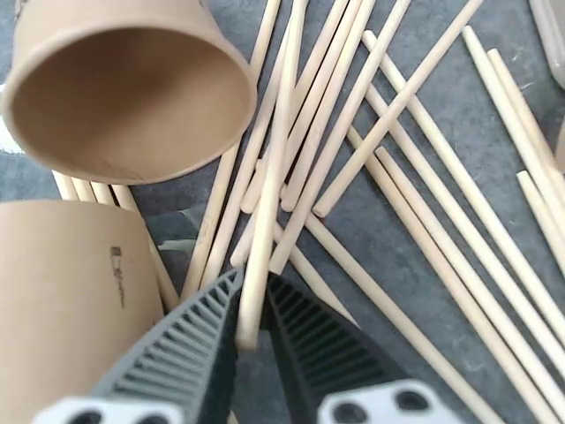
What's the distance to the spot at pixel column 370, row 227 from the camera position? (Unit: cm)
16.1 cm
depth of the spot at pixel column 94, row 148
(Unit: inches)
5.9 in
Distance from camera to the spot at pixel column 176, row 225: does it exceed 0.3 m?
no
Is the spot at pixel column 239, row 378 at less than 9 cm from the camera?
no
